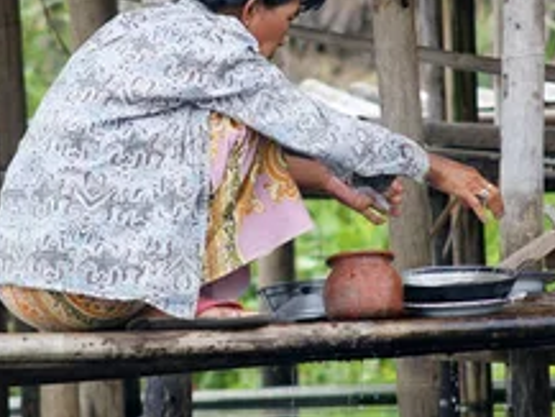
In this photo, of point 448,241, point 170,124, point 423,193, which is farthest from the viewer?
point 448,241

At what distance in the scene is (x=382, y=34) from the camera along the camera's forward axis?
61.1ft

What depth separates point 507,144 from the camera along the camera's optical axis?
1703 centimetres

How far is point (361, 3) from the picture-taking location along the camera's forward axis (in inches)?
1470

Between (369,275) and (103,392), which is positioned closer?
(369,275)

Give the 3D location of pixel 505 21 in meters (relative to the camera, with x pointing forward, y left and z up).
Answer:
(17.03, -0.68, 0.56)

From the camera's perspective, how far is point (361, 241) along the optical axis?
1302 inches

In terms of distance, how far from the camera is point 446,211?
20628 mm

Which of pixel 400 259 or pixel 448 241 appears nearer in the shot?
pixel 400 259

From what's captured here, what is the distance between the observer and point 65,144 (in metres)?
14.1

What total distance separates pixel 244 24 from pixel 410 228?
4.28m

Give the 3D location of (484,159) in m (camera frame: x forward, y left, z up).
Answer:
(21.83, -0.80, 0.19)

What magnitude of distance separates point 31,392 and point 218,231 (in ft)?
28.1

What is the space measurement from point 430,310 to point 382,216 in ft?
0.92

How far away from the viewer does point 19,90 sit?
21151mm

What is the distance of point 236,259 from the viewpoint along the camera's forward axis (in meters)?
14.5

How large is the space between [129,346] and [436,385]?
4.96 metres

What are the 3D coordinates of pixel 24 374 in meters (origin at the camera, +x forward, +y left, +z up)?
(14.25, 0.63, -0.42)

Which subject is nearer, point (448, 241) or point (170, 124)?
point (170, 124)

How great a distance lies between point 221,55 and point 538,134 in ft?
10.1

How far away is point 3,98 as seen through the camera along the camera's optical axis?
21.0 metres

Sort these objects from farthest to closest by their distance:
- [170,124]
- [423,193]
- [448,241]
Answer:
[448,241]
[423,193]
[170,124]

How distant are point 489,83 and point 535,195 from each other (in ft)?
47.5
